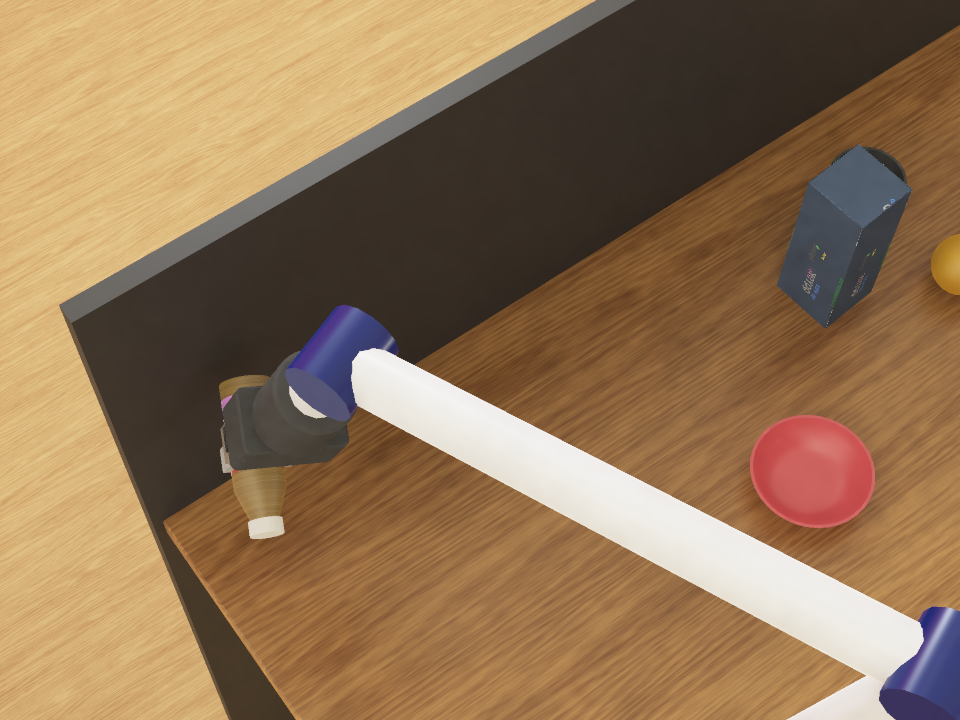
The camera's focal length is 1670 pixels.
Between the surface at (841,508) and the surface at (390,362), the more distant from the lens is the surface at (841,508).
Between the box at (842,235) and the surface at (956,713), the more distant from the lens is the box at (842,235).
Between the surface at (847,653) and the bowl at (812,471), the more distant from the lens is the bowl at (812,471).
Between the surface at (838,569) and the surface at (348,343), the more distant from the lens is the surface at (838,569).
